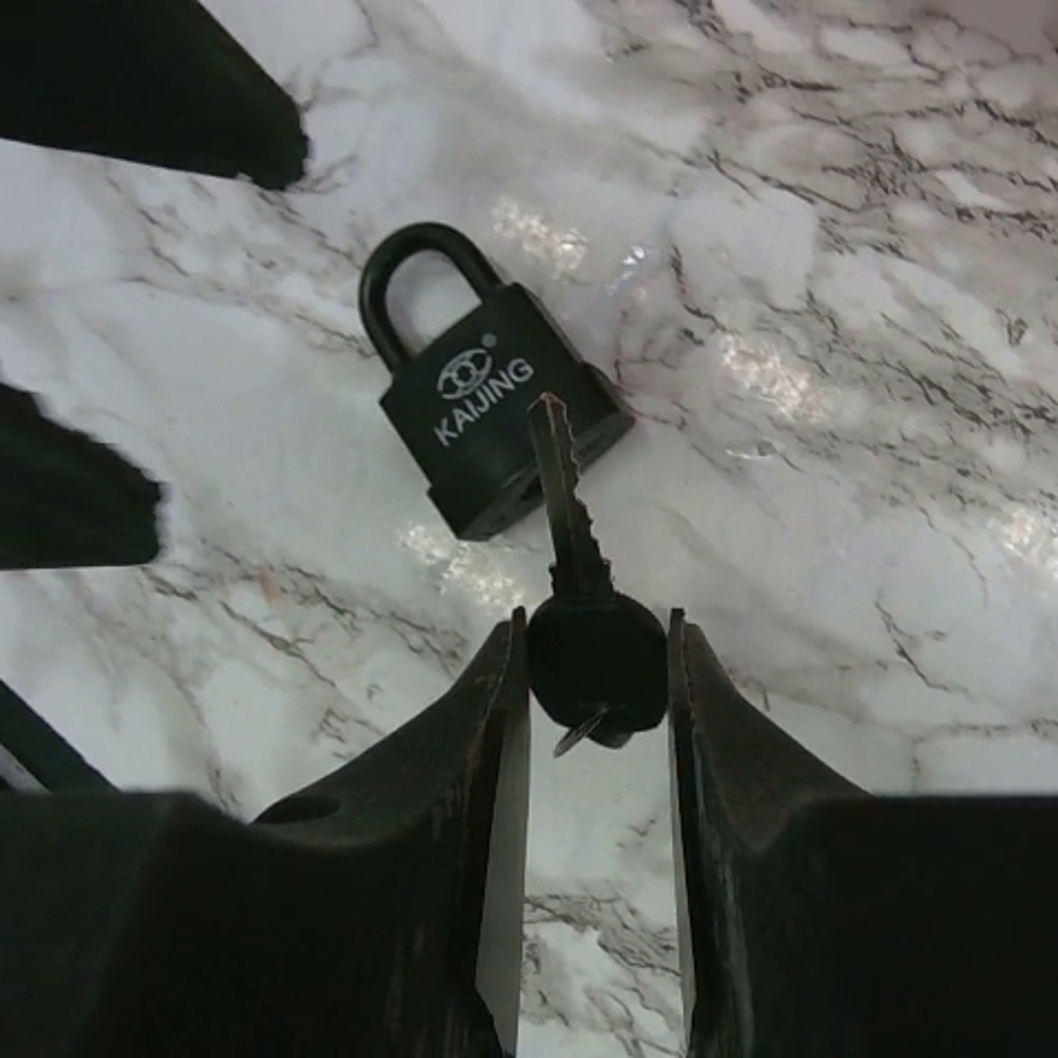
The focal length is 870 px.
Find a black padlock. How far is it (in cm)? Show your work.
Pixel: (461, 395)
Opposite edges: (394, 427), (541, 307)
Apparent size = √((541 - 394)² + (427 - 307)²) = 190 px
True size ≈ 5.2 cm
Distance = focal length · true size / apparent size = 870 · 5.2 / 190 = 23.8 cm
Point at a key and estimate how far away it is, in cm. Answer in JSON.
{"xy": [598, 666], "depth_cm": 14.8}
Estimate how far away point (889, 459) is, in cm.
22.8
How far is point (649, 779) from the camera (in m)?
0.243
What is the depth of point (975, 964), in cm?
3.0
